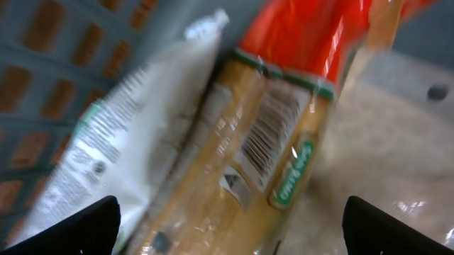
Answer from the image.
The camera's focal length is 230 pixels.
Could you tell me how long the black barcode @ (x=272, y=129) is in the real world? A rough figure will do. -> I make the black barcode @ (x=272, y=129) about 37 mm.
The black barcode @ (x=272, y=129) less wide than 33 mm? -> yes
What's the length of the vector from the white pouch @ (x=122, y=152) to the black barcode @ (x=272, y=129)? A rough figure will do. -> The distance is about 80 mm.
